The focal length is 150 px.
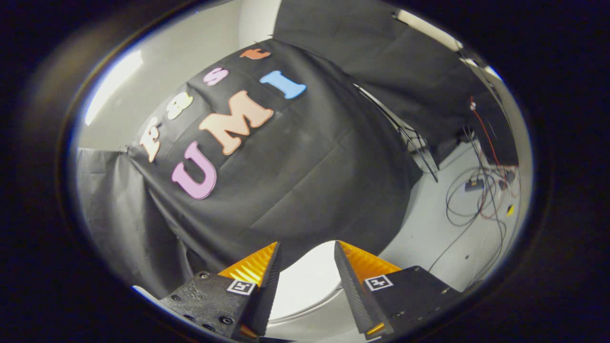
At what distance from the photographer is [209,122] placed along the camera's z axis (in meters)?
0.701

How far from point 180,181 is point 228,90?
0.713m

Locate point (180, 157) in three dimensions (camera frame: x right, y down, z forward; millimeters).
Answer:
(-808, -121, 696)

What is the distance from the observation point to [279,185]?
742mm

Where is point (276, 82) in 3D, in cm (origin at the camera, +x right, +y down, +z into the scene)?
(-19.2, -62.4, 72.7)

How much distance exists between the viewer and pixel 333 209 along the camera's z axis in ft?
2.498

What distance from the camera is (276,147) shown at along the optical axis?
74.3cm

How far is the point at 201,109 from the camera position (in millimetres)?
691

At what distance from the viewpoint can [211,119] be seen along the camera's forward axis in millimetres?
701

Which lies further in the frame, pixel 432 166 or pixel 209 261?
pixel 432 166

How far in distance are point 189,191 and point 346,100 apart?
111.5cm

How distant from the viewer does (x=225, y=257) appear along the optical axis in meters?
0.697

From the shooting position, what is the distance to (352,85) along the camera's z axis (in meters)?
0.791

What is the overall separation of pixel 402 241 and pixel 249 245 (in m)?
0.818

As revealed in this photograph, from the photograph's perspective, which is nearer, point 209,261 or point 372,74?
point 209,261

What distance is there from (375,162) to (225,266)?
43.83 inches

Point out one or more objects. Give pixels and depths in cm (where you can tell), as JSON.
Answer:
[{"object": "creased black cloth booth wall", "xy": [305, 180], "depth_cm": 75.0}, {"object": "pale grey floor", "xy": [429, 229]}, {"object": "plain white room wall", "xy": [190, 52]}, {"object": "smooth white rounded toilet lid", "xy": [305, 286]}]
